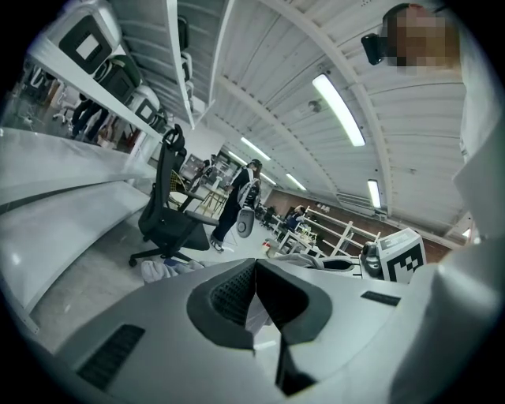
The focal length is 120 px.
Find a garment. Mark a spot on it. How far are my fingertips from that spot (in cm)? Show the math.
Where the fingertips would meet: at (262, 255), depth ≈ 11.0 cm
Garment: at (230, 212), depth ≈ 181.0 cm
Ahead = object depth - fingertip depth = 181.0 - 11.0 = 170.0 cm
Right of the fingertips ≈ -36.9 cm
Down from the fingertips ≈ 13.3 cm
Distance = sqrt(ahead^2 + right^2 + down^2) = sqrt(170.0^2 + (-36.9)^2 + 13.3^2) = 174.5 cm
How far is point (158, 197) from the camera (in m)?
0.637
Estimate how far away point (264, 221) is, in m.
4.584
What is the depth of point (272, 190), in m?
4.800
